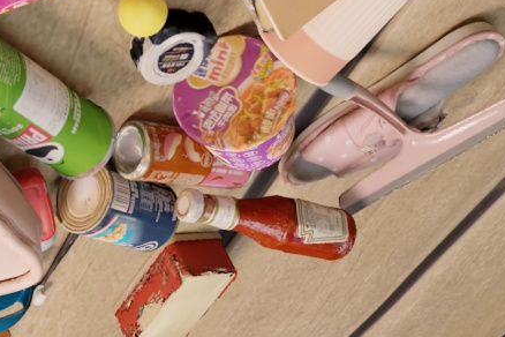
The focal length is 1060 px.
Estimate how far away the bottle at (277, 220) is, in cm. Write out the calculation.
Edges: (176, 203), (356, 238)
Real span ≈ 19.0 cm
Span in pixels = √((356 - 176)² + (238 - 203)²) = 183 px
Depth = focal length × real span / span in pixels = 1060 × 19.0 / 183 = 110.1 cm
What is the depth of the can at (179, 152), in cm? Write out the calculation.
Edges: (111, 156), (251, 174)
Real span ≈ 13.8 cm
Span in pixels = √((251 - 111)² + (174 - 156)²) = 141 px
Depth = focal length × real span / span in pixels = 1060 × 13.8 / 141 = 103.7 cm
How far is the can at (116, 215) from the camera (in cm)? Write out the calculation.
Edges: (57, 191), (176, 224)
Real span ≈ 12.4 cm
Span in pixels = √((176 - 57)² + (224 - 191)²) = 123 px
Depth = focal length × real span / span in pixels = 1060 × 12.4 / 123 = 106.9 cm
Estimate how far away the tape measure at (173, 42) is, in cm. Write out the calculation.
Edges: (140, 73), (209, 19)
Real span ≈ 7.5 cm
Span in pixels = √((209 - 140)² + (73 - 19)²) = 88 px
Depth = focal length × real span / span in pixels = 1060 × 7.5 / 88 = 90.3 cm
